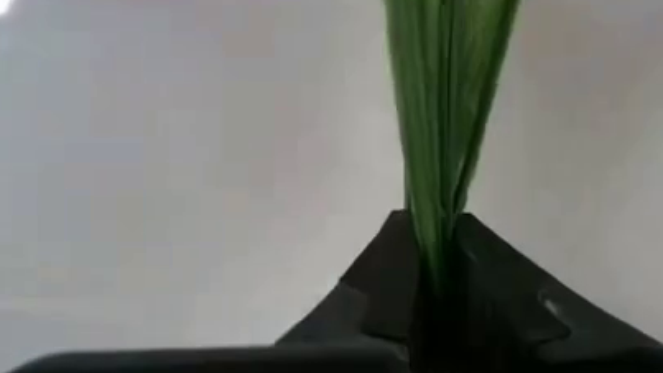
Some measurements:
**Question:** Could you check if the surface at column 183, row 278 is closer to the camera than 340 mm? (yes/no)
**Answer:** yes

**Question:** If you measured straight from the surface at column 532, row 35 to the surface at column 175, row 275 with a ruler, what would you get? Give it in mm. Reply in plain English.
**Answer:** Just about 165 mm.

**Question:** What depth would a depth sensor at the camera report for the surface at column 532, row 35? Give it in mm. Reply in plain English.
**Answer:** Close to 196 mm.

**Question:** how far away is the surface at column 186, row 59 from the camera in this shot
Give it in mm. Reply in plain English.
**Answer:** Roughly 247 mm.

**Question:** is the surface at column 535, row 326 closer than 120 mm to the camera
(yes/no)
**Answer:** yes

